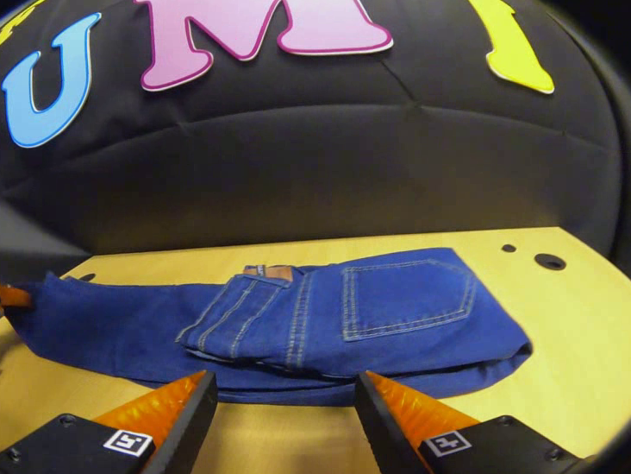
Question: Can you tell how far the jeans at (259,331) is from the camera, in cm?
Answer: 22.3 cm

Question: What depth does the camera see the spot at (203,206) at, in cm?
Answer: 42.4 cm

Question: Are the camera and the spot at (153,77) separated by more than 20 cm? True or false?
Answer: true

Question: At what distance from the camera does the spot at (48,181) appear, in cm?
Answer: 36.2 cm

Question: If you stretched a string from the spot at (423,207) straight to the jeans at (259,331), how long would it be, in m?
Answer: 0.324 m

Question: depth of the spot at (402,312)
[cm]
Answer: 21.9 cm

